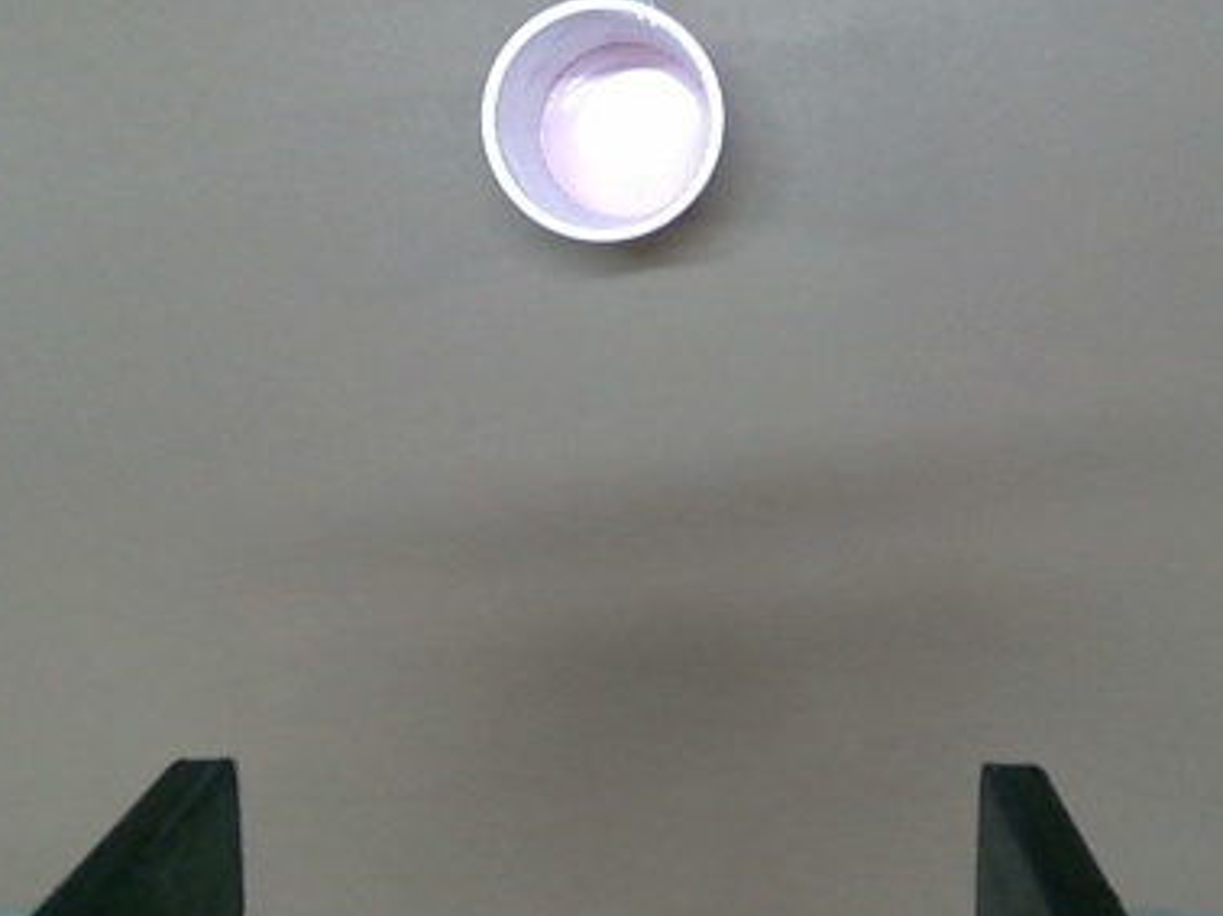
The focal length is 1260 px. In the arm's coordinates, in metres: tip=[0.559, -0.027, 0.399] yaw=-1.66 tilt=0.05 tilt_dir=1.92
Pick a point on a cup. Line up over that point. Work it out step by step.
Cup: pixel (600, 101)
Spot straight below the gripper: (711, 358)
Gap right in the picture ≈ -0.045 m
Gap up in the picture ≈ 0.114 m
Picture right, in the arm's axes = (cos(yaw), sin(yaw)) = (cos(-1.66), sin(-1.66)) = (-0.089, -0.996)
Picture up, in the arm's axes = (-sin(yaw), cos(yaw)) = (0.996, -0.089)
Move = gap right × picture right + gap up × picture up = -0.045 × (-0.089, -0.996) + 0.114 × (0.996, -0.089) = (0.118, 0.035) m
New position = tip + move = (0.559, -0.027) + (0.118, 0.035) = (0.677, 0.008) m
Distance to move = √(0.118² + 0.035²) = 0.123 m
Lined up before moving (within 0.02 m)? 0.123 ≥ 0.02, so no
